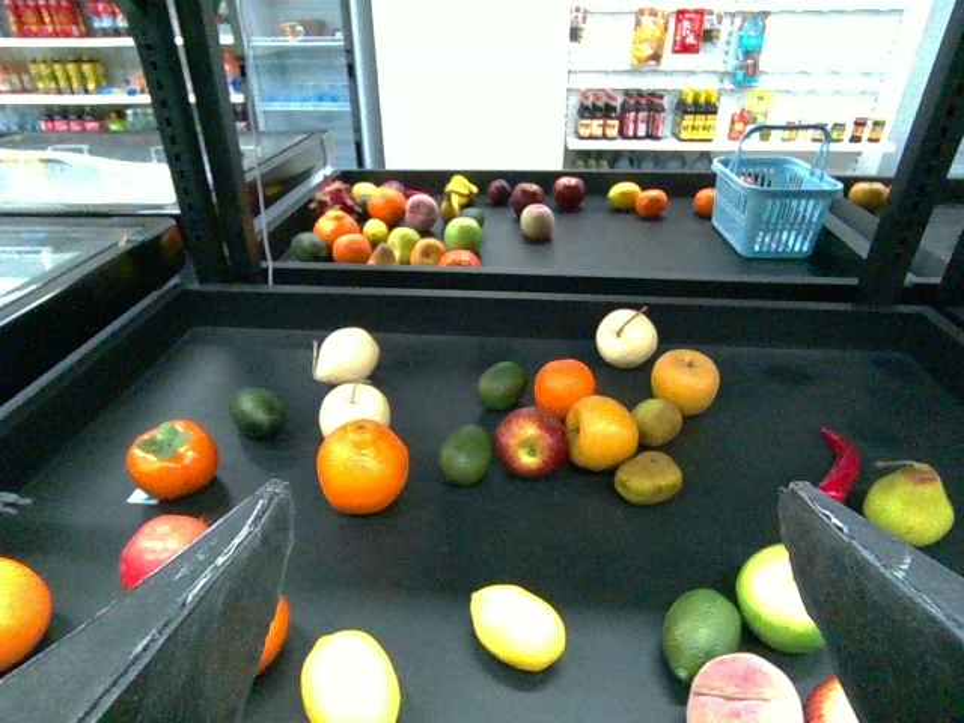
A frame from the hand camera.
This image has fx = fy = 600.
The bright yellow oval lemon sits 43.6 centimetres from the gripper's fingertips.
